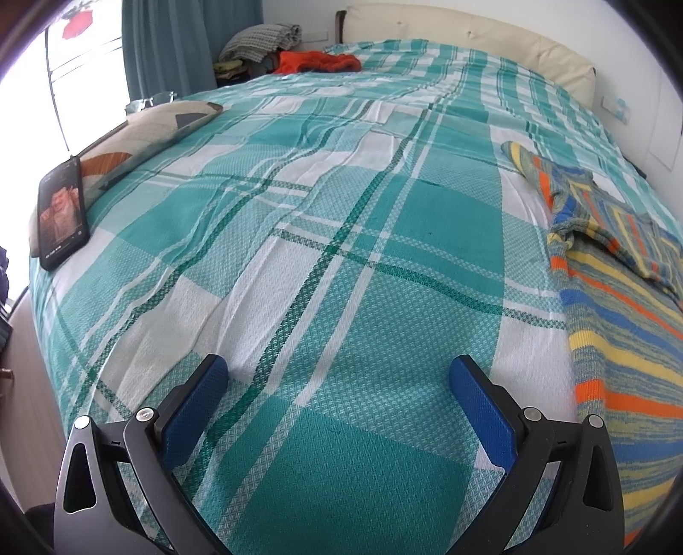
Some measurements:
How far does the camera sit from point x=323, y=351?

Point x=323, y=351 appears at a camera distance of 9.9 cm.

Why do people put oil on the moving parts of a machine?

Oil reduces friction, so the parts move smoothly and wear out more slowly.

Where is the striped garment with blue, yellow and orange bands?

On the right side of the bed

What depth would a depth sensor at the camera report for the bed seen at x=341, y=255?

Looking through the camera, the bed seen at x=341, y=255 is about 13.1 cm away.

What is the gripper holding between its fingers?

Nothing, it is empty

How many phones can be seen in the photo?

There is one phone.

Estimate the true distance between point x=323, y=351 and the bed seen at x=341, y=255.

The segment joining point x=323, y=351 and the bed seen at x=341, y=255 has a length of 5.1 cm.

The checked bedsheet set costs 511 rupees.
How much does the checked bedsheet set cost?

511 rupees

